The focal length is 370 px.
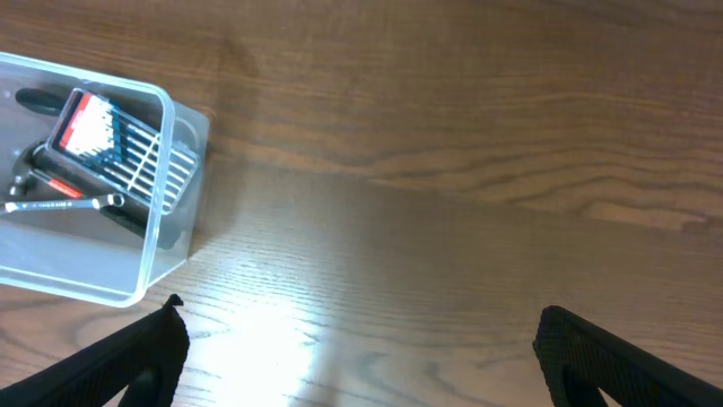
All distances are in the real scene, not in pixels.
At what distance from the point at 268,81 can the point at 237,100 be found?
0.037m

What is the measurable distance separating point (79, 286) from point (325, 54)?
30.6 centimetres

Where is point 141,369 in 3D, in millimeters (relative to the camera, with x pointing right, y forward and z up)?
(-47, 79, -36)

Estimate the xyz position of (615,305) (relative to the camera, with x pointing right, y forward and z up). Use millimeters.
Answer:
(266, 375, -107)

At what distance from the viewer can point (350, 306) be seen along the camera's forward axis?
0.391 m

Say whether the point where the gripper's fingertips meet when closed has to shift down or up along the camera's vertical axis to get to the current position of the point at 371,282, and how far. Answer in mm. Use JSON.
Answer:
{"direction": "down", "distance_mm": 50}

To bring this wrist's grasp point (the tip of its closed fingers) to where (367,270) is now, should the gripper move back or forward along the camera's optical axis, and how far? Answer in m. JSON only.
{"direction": "forward", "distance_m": 0.292}

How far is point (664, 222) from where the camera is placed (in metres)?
0.365

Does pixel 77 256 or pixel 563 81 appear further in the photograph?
pixel 77 256

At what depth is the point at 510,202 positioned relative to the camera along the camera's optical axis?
0.372 m

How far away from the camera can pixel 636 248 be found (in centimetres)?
36.9

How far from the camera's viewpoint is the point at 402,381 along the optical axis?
395 millimetres

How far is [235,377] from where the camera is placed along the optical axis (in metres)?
0.406

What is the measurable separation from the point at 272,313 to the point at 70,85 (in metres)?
0.321

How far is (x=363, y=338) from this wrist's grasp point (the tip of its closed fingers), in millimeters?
319

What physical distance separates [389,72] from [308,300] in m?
0.250

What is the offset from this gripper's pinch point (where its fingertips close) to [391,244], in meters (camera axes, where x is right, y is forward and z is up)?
(0.035, 0.288, -0.010)

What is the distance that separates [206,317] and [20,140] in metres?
0.276

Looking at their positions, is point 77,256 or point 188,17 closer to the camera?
point 188,17

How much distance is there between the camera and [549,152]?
0.366 meters

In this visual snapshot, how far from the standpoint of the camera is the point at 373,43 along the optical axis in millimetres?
366

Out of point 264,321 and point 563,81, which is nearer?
point 563,81

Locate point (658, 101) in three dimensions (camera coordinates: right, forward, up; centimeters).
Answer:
(29.4, 35.6, 9.9)

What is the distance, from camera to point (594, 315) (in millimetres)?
377

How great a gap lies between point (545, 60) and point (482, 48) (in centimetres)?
6.2
